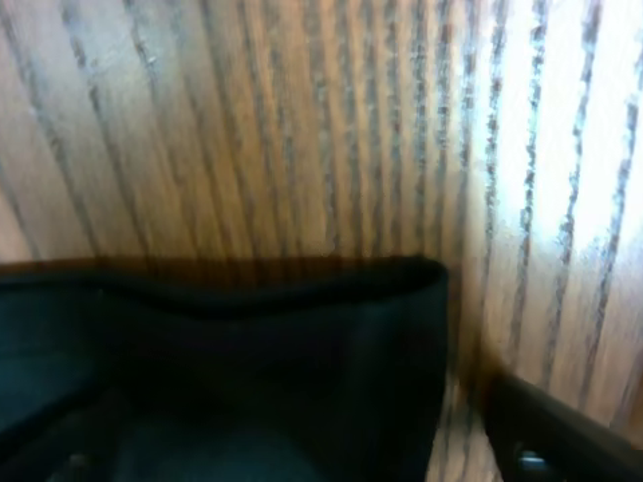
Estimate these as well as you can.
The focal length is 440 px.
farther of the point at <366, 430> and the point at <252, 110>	the point at <366, 430>
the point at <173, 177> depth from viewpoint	0.076 m
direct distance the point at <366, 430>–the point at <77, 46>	0.089 m
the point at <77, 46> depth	0.067 m
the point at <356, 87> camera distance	0.070 m
